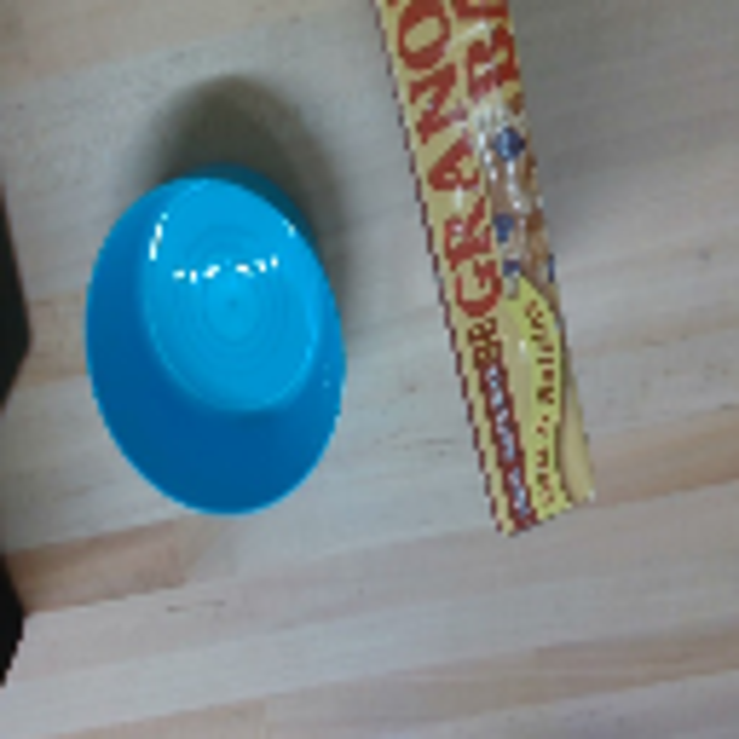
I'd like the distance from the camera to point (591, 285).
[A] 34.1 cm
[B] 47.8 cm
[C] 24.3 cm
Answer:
[A]
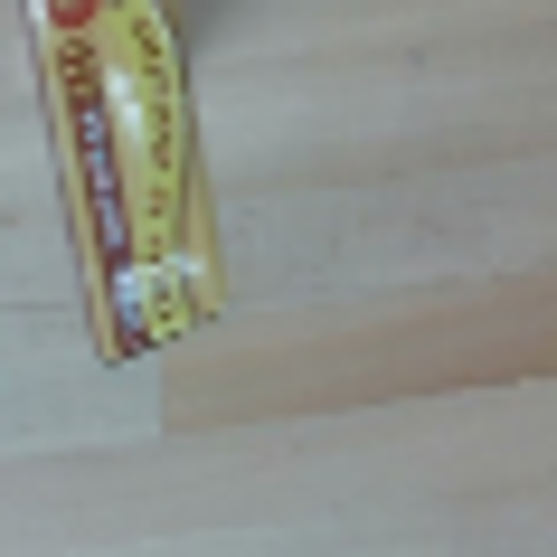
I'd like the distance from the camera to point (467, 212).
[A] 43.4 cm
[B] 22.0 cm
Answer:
[A]
